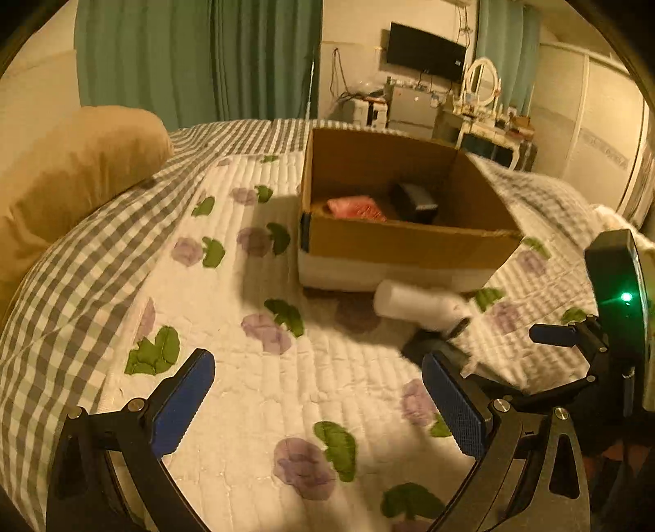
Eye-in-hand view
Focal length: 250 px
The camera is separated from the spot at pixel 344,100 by 173cm.
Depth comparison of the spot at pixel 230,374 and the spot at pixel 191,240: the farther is the spot at pixel 191,240.
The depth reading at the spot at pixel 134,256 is 17cm.
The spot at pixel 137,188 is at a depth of 22cm.
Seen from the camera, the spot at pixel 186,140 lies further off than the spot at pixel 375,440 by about 32cm.
